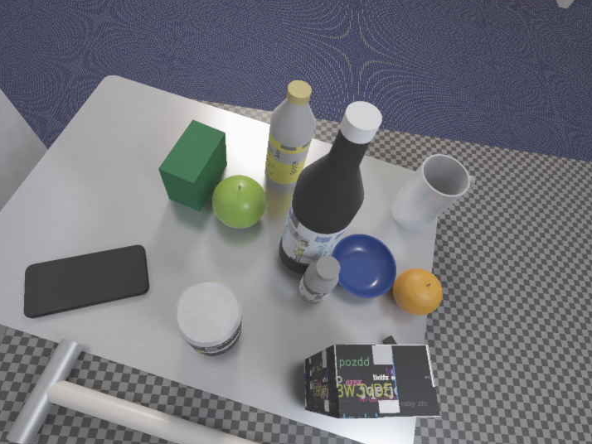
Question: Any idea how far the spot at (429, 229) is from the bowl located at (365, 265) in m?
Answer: I'd say 0.14 m.

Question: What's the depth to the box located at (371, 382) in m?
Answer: Roughly 0.32 m from the viewpoint.

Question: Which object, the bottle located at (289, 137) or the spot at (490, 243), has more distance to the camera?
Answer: It would be the spot at (490, 243).

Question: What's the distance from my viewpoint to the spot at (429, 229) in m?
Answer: The depth is 0.60 m.

